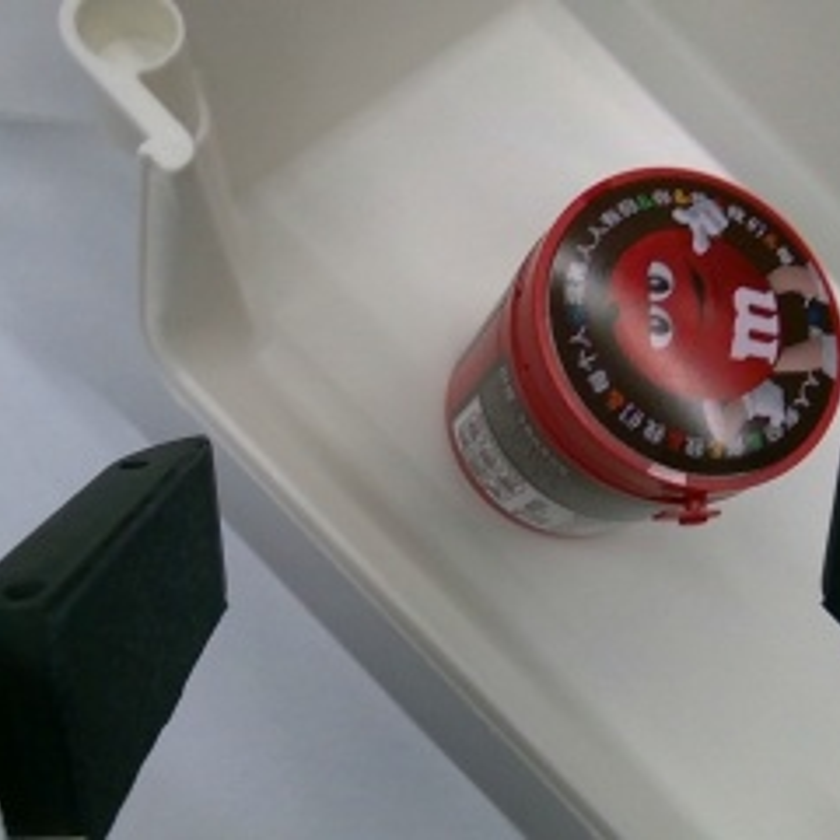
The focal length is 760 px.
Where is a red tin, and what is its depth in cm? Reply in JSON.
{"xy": [645, 383], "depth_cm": 13.4}
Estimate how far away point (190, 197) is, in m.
0.13
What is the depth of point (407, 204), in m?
0.22
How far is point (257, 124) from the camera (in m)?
0.19
